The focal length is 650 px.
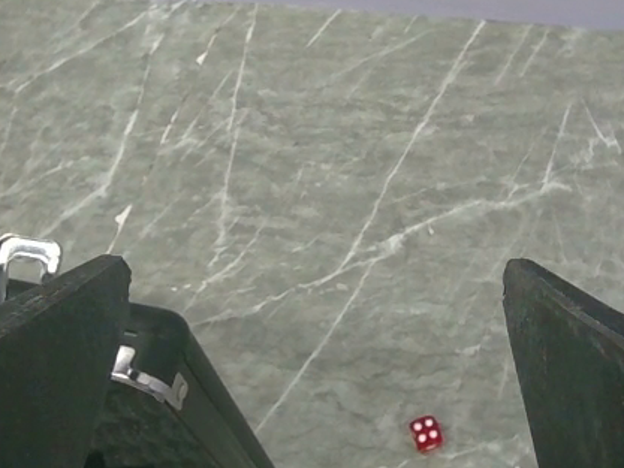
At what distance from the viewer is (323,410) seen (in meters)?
0.453

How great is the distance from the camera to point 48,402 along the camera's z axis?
4.54 inches

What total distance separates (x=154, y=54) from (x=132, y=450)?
0.430 m

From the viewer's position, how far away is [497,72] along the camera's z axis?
0.594m

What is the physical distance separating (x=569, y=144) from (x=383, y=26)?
22.6 centimetres

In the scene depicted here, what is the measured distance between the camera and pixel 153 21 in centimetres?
69.9

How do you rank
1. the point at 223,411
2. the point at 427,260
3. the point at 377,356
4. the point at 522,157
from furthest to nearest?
the point at 522,157, the point at 427,260, the point at 377,356, the point at 223,411

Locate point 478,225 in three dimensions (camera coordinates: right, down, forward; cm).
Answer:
(13.2, -0.7, 51.1)

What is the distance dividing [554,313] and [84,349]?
8.9 centimetres

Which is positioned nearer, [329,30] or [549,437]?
[549,437]

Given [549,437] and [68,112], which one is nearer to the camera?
[549,437]

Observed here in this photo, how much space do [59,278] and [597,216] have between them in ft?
1.514

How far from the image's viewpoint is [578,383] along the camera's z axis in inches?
4.05

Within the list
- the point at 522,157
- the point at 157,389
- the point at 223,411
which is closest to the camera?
the point at 157,389

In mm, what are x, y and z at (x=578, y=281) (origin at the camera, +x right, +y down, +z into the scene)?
(197, 35, 474)

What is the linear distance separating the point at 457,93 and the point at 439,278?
0.193 meters

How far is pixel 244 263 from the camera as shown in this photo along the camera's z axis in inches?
20.57

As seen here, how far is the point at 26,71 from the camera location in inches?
26.91

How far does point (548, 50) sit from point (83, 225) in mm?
455

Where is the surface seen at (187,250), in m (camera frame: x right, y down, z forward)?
(-0.101, 0.013, 0.537)

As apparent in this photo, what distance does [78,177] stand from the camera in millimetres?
595

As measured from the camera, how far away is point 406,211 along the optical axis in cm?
52.7
